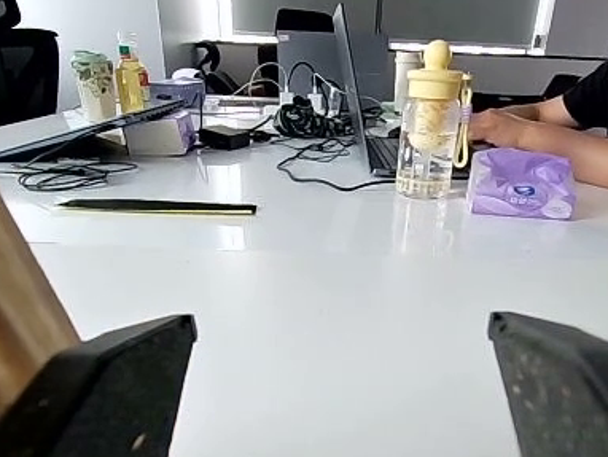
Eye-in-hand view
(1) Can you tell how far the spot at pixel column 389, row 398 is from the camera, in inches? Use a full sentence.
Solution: The spot at pixel column 389, row 398 is at a depth of 9.8 inches.
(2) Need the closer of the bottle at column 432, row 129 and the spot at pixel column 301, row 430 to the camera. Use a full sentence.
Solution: Measured from the camera, the closer of the bottle at column 432, row 129 and the spot at pixel column 301, row 430 is the spot at pixel column 301, row 430.
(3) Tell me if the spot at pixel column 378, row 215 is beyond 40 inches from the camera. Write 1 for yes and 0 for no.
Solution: 0
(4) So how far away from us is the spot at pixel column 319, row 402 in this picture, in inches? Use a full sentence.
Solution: Relative to the camera, the spot at pixel column 319, row 402 sits at a depth of 9.7 inches.
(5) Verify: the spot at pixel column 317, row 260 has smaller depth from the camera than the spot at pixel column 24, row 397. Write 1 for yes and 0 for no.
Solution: 0
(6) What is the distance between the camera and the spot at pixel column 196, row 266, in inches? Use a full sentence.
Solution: The depth of the spot at pixel column 196, row 266 is 16.7 inches.
